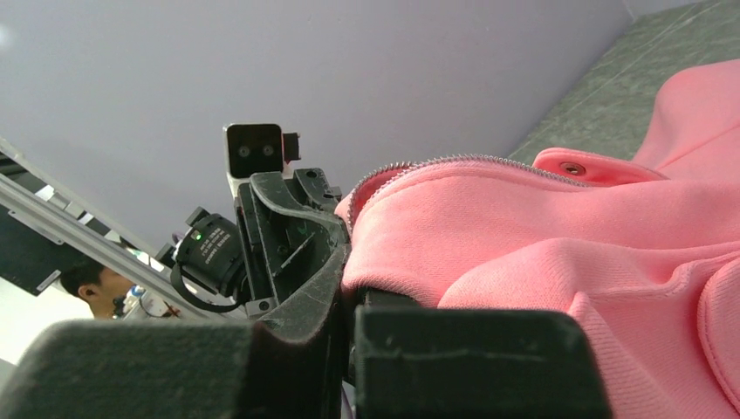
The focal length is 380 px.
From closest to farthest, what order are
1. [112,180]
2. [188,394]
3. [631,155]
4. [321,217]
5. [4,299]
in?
[188,394] → [321,217] → [631,155] → [112,180] → [4,299]

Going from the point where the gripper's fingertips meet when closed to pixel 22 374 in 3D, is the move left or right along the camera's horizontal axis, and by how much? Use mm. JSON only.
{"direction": "left", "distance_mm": 23}

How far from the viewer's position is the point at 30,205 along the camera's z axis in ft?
2.213

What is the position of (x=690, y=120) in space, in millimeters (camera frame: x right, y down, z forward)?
(302, -85, 361)

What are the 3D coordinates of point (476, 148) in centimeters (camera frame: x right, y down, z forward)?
(20.4, -12.0, 77.4)

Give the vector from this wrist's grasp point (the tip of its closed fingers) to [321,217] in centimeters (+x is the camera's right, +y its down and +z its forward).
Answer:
(-2.2, -1.4, 4.2)

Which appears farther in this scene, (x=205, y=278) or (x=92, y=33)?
(x=92, y=33)

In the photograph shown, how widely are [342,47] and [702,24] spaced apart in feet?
1.871

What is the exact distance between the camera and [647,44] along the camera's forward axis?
0.644 m

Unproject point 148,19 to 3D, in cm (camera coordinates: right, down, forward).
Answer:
(-39.3, -32.4, 64.5)

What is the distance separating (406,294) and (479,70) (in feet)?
2.387

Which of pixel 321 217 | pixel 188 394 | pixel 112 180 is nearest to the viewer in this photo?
pixel 188 394

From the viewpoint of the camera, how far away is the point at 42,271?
0.786 m

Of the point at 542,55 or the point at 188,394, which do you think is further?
the point at 542,55

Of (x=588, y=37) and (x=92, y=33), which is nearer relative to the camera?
(x=92, y=33)

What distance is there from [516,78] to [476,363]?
31.90 inches

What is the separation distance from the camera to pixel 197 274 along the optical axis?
30.9 centimetres

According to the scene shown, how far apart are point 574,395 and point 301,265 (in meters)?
0.199

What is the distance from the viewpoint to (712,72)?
0.374 metres

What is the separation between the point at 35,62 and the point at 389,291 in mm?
855

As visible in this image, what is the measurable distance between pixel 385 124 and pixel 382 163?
0.077 meters

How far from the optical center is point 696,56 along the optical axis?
533 millimetres

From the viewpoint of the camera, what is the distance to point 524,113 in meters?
0.768

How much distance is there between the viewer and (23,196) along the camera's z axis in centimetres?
67.7

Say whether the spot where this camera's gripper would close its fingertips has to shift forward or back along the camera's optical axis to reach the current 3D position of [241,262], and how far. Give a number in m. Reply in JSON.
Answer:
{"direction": "forward", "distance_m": 0.160}

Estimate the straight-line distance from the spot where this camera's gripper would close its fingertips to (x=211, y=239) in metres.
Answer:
0.210

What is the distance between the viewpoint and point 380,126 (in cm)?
73.8
